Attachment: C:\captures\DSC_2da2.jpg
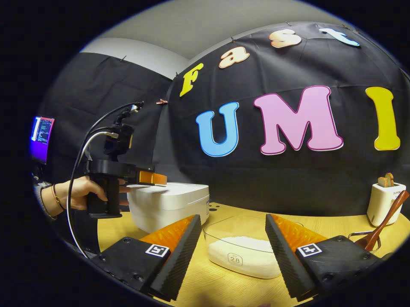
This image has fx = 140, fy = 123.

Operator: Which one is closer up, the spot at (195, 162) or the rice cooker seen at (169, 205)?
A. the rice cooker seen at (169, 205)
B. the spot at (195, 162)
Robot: A
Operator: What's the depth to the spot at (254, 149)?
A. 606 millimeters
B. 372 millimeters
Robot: A
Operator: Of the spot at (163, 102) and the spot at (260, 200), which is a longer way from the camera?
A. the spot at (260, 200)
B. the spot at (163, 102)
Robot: B
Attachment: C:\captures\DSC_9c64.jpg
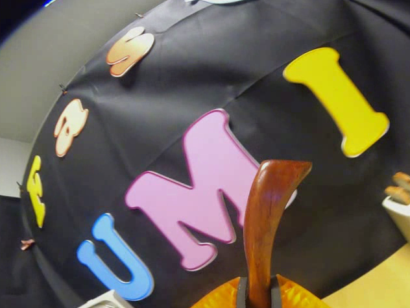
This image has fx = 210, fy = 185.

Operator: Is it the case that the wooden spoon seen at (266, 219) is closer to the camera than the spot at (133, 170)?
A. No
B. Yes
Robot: B
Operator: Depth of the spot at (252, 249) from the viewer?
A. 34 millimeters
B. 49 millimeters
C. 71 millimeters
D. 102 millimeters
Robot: D
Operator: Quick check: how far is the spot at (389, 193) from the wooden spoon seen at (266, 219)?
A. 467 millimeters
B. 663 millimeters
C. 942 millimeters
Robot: A
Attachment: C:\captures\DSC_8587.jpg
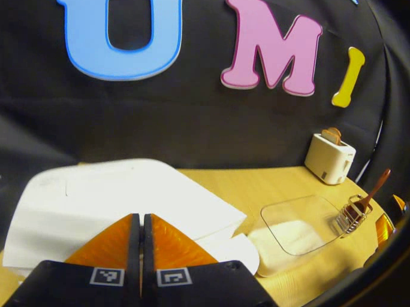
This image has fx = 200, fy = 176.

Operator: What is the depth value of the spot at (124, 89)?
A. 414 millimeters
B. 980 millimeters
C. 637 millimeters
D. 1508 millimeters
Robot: A
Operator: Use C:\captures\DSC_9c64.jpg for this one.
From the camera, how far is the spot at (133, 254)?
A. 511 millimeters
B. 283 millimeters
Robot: A
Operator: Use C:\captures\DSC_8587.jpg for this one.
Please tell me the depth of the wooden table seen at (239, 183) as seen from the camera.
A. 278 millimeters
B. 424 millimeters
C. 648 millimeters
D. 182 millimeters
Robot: C
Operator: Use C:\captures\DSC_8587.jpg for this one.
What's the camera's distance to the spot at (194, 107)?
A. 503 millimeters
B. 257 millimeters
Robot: A
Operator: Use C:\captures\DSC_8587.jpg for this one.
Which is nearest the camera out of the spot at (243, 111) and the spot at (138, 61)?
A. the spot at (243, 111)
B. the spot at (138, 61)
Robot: B
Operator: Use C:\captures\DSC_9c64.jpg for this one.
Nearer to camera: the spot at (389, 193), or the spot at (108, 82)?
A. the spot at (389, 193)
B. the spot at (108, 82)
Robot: A
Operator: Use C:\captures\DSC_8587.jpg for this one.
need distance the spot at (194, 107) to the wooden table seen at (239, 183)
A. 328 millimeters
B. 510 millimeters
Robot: A
